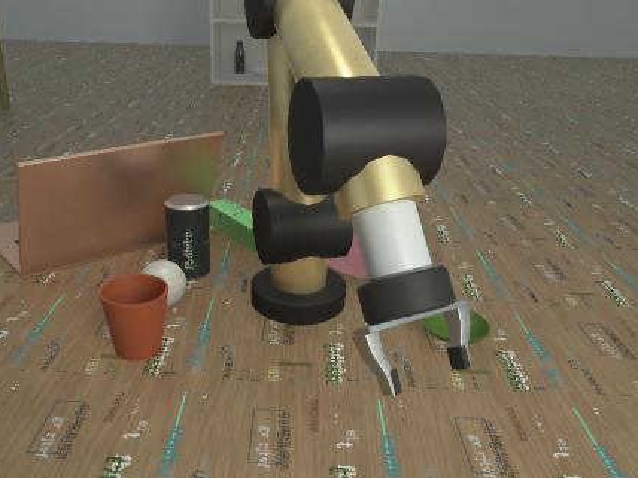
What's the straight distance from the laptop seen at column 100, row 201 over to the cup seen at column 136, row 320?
around 28.7 cm
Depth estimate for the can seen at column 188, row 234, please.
around 91.7 cm
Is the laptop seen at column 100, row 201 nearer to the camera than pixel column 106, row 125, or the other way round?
the laptop seen at column 100, row 201
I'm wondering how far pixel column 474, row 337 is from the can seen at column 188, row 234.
around 43.0 cm
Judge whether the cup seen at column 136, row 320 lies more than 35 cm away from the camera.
yes
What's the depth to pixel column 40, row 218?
around 87.4 cm
